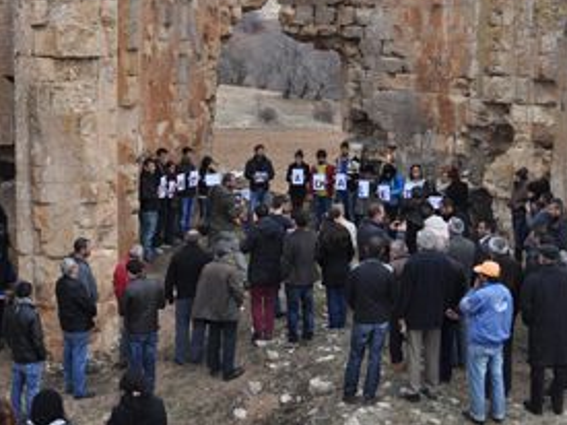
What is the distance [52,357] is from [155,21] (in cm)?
519

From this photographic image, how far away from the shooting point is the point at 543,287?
404 inches

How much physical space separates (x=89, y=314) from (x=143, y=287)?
703mm

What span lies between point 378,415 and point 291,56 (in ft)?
113

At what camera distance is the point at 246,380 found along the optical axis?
11792 millimetres

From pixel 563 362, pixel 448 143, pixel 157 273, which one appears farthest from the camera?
pixel 448 143

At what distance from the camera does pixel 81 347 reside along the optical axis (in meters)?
11.5

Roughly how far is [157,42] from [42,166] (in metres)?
3.91

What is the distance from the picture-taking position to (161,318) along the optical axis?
45.6ft

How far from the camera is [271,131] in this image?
33.5 m

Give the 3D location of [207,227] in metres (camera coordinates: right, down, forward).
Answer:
(-1.03, 0.21, 14.98)

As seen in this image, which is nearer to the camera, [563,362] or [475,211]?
[563,362]

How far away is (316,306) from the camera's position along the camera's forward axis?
45.8 ft

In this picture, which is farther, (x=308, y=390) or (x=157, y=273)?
(x=157, y=273)

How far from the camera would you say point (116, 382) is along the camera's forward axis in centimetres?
1216

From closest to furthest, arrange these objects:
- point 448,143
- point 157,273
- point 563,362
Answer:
1. point 563,362
2. point 157,273
3. point 448,143

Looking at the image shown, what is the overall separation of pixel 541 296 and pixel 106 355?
16.7ft

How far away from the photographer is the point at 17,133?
12.4 m

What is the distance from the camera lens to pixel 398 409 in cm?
1054

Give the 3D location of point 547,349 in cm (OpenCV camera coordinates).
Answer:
(239, 124, 1033)

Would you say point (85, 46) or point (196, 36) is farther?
point (196, 36)

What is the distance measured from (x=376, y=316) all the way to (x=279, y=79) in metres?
33.6

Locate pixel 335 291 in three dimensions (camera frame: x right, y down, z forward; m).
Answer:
(0.57, 0.89, 12.58)
